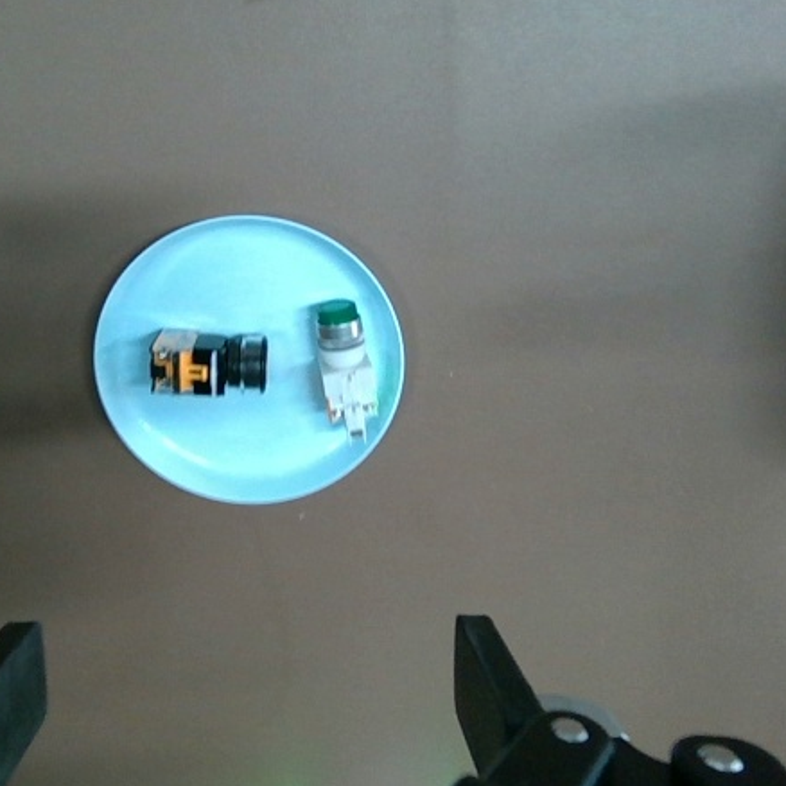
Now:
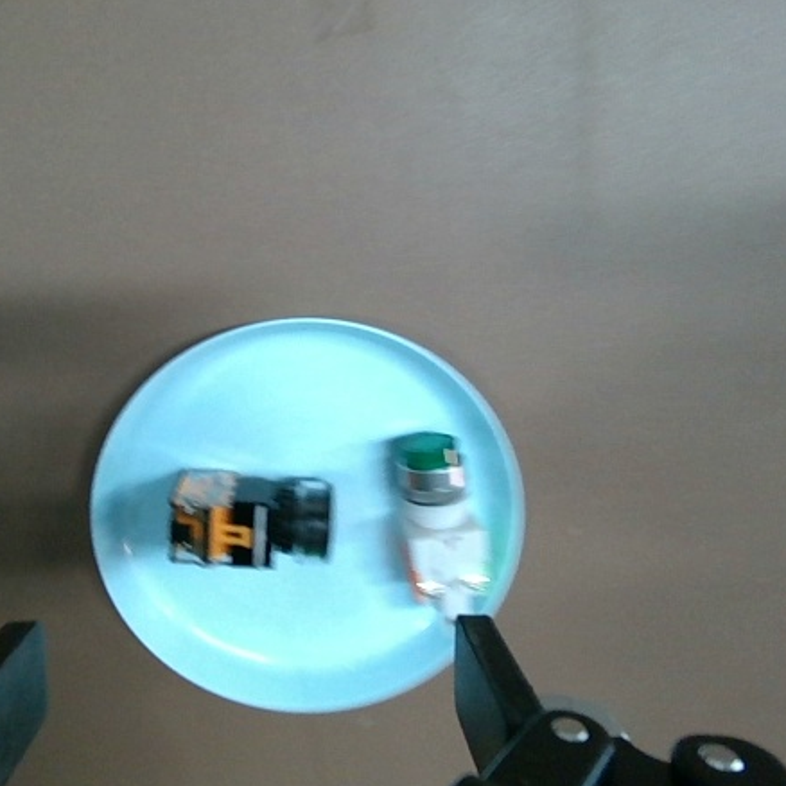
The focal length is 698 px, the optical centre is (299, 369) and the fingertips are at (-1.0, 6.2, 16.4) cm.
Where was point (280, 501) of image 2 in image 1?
[228, 348]
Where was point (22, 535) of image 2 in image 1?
[42, 378]
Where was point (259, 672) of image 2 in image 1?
[218, 474]
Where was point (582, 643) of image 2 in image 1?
[456, 455]
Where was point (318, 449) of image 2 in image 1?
[259, 313]
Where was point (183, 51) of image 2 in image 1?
[145, 11]
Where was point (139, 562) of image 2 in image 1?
[129, 394]
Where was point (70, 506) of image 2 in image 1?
[79, 356]
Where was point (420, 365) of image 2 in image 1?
[331, 250]
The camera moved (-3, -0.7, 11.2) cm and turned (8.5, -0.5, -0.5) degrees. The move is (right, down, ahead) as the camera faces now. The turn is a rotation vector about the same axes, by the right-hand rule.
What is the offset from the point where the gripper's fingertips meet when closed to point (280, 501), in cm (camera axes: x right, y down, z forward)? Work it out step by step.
In image 1: (228, 348)
Lens distortion: small
Without the rotation = (228, 348) rotated by (-8.5, 0.5, 0.5) degrees = (233, 451)
Disparity in y = 451 - 501 = -50 px
Pixels from centre = 451 - 369 = 82 px
Depth = (focal length × move down - pixels from centre × move ahead) / disparity = (698 × (-0.7) - 82 × 11.2) / (-50) = (-488.6 - 918.4) / (-50) = -1407 / (-50) = 28.1 cm
Right of the camera = (x - centre x) × depth / focal length = (280 - 299) × 28.1 / 698 = -0.8 cm
Down from the camera = (y - centre y) × depth / focal length = (501 - 369) × 28.1 / 698 = 5.3 cm
From the fingertips = (right, down, depth) - fingertips = (-0.8, 5.3, 28.1) - (-1.0, 6.2, 16.4) = (0.2, -0.9, 11.7) cm
Between the fingers? no
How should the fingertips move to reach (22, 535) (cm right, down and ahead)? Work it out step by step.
In image 1: (42, 378)
Lens distortion: small
Without the rotation = (42, 378) rotated by (-8.5, 0.5, 0.5) degrees = (45, 480)
Disparity in y = 480 - 535 = -55 px
Pixels from centre = 480 - 369 = 111 px
Depth = (focal length × move down - pixels from centre × move ahead) / disparity = (698 × (-0.7) - 111 × 11.2) / (-55) = (-488.6 - 1243.2) / (-55) = -1731.8 / (-55) = 31.5 cm
Right of the camera = (x - centre x) × depth / focal length = (22 - 299) × 31.5 / 698 = -12.5 cm
Down from the camera = (y - centre y) × depth / focal length = (535 - 369) × 31.5 / 698 = 7.5 cm
From the fingertips = (right, down, depth) - fingertips = (-12.5, 7.5, 31.5) - (-1.0, 6.2, 16.4) = (-11.5, 1.3, 15.1) cm
Between the fingers? no
